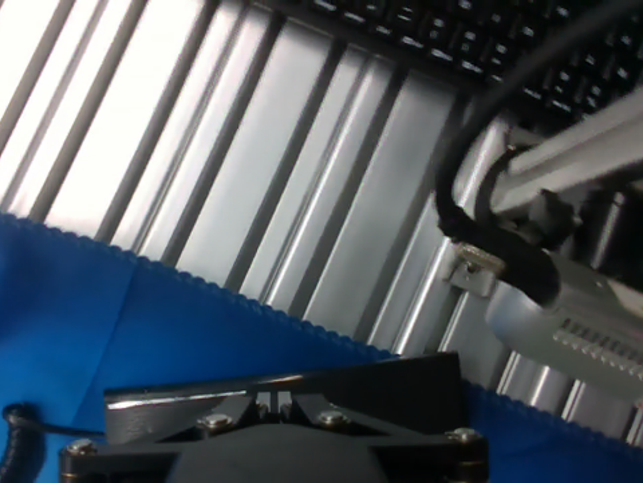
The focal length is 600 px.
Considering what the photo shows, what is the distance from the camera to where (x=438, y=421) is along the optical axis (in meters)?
0.320

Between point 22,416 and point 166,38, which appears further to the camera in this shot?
point 166,38

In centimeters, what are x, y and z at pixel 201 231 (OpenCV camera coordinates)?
(-6.9, -0.6, 34.6)

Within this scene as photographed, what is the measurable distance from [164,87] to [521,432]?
28.3 centimetres

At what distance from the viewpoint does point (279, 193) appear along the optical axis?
1.152ft

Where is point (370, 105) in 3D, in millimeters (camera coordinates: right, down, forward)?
(29, -80, 358)

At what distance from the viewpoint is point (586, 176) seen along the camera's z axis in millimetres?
222

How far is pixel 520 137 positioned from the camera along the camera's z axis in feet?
1.183

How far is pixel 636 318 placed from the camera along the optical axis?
6.69 inches

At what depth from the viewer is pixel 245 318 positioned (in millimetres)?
338

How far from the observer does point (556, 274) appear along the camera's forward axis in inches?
6.64

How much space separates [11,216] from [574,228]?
271 mm

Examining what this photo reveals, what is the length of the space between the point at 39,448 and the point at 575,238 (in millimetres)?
291

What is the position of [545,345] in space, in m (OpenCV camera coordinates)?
(0.062, 0.029, 0.173)

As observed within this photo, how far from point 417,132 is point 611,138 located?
0.150 m

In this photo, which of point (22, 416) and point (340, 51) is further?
point (340, 51)

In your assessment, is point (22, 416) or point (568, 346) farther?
point (22, 416)

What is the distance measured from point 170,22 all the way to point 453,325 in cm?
24.2

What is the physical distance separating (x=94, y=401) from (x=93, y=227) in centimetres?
9.8

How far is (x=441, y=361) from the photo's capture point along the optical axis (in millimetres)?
322

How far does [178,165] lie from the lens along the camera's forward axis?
34.8cm

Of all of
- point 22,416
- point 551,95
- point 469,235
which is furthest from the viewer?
point 551,95

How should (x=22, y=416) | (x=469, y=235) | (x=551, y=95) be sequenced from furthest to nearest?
(x=551, y=95), (x=22, y=416), (x=469, y=235)
